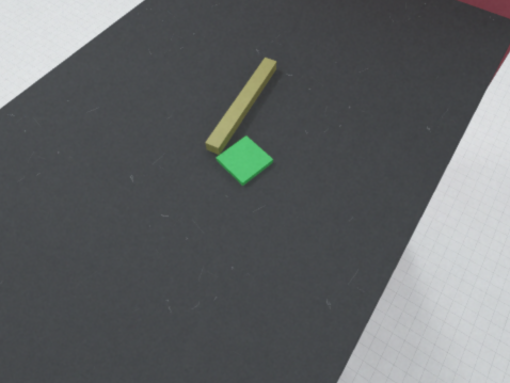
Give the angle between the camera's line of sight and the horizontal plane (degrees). 60
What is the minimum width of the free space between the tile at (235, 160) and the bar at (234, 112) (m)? 0.005
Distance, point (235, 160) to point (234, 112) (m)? 0.078
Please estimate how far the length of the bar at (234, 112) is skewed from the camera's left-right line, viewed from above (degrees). 63
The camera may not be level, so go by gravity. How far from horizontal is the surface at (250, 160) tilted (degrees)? 0
